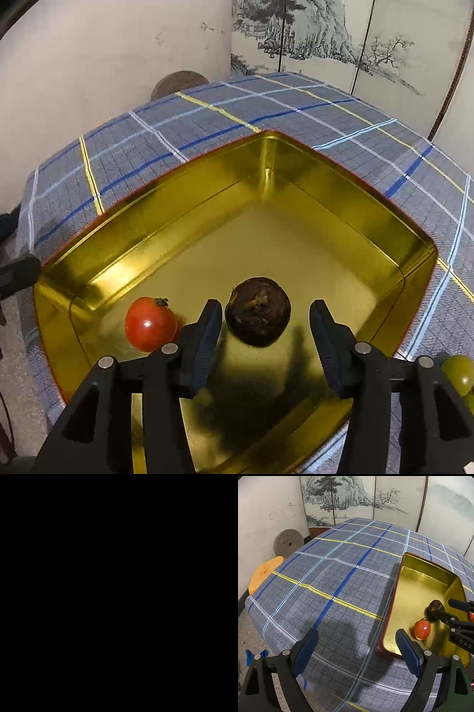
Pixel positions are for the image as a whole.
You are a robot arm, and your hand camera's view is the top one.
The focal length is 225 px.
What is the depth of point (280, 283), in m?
0.157
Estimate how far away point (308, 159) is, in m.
0.177
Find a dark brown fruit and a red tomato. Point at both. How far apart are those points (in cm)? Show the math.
Dark brown fruit: at (257, 310), depth ≈ 11.9 cm
Red tomato: at (151, 323), depth ≈ 10.8 cm
Gap across the image ≈ 6.0 cm
Depth gap = 11.9 - 10.8 = 1.1 cm
Total distance = sqrt(gap across the image^2 + depth gap^2) = sqrt(6.0^2 + 1.1^2) = 6.1 cm
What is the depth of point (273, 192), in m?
0.205
